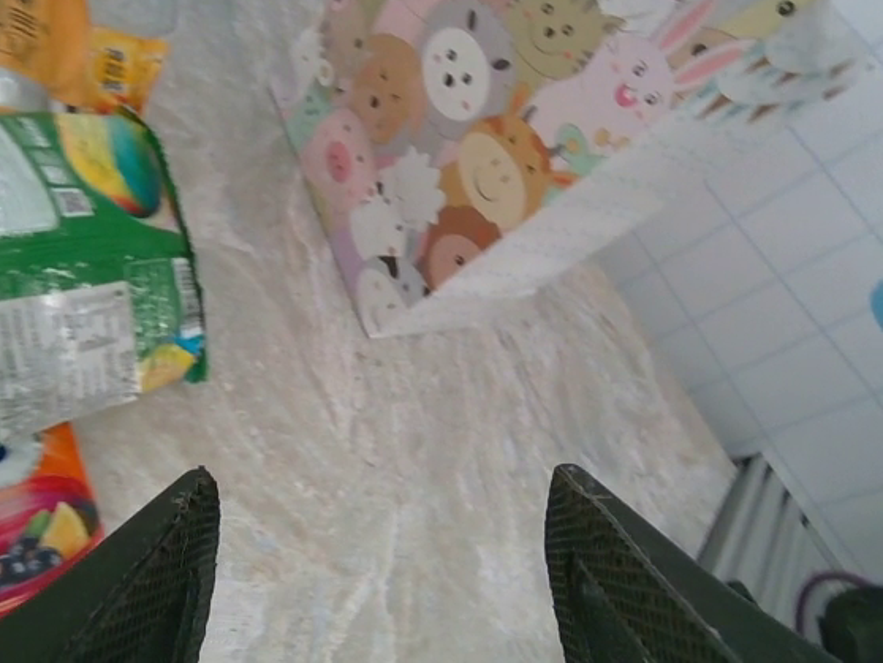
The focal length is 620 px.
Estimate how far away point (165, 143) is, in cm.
36.1
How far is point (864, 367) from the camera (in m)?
0.577
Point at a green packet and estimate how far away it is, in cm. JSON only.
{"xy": [37, 290], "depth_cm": 21.9}
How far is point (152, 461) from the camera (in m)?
0.262
